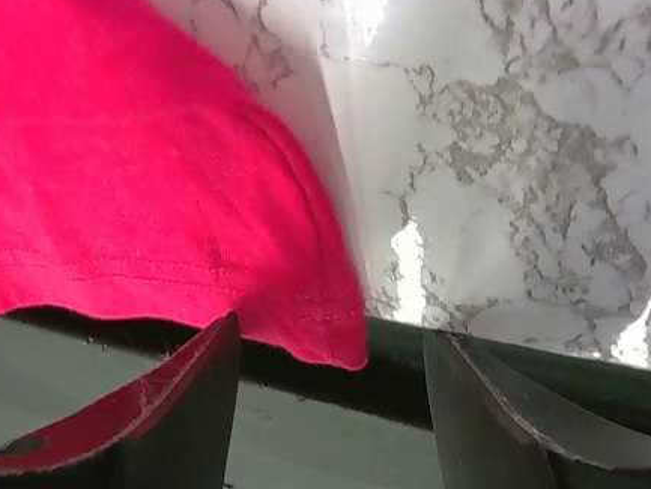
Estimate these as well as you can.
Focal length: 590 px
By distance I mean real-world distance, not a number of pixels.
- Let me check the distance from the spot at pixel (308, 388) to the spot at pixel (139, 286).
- ~0.055 metres
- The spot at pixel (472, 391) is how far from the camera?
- ~0.095 metres
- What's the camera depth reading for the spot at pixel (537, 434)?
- ~0.075 metres
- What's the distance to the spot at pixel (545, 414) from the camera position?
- ~0.084 metres
